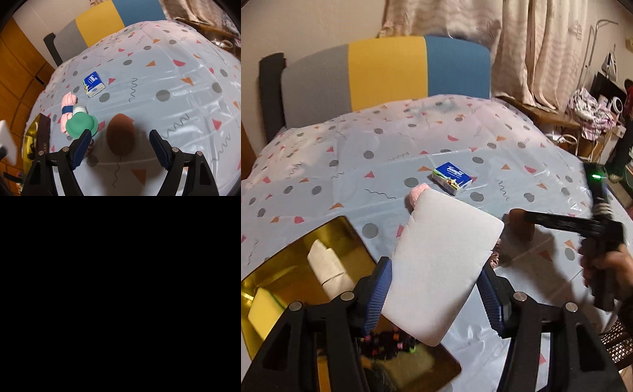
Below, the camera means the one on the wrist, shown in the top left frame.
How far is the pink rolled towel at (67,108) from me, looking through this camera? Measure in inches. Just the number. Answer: 8.4
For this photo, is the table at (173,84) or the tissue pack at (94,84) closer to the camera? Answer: table
